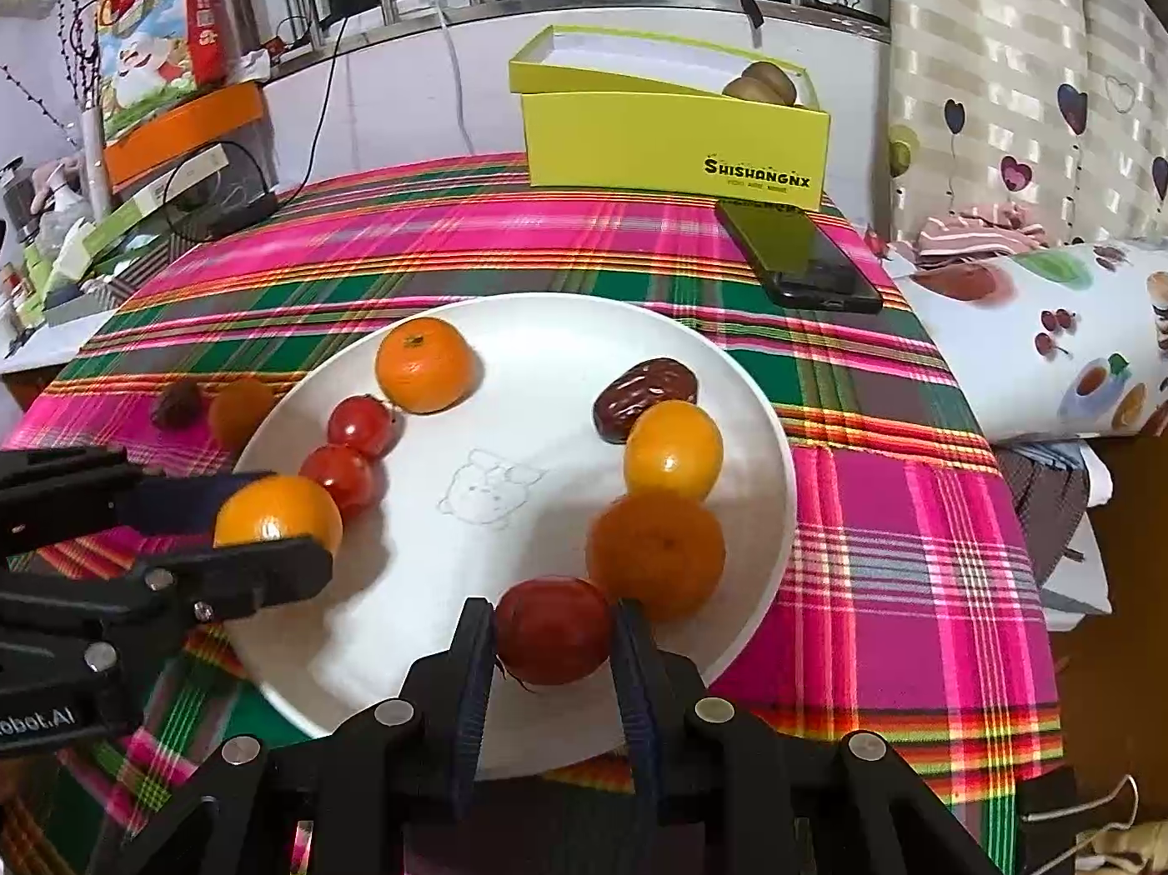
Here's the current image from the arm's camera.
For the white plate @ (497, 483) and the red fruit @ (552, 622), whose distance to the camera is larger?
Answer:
The white plate
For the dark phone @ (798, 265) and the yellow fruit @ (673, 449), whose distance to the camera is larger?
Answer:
The dark phone
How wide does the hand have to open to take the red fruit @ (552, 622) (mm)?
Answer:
Approximately 26 millimetres
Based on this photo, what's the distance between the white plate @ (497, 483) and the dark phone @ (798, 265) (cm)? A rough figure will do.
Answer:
Approximately 24 centimetres
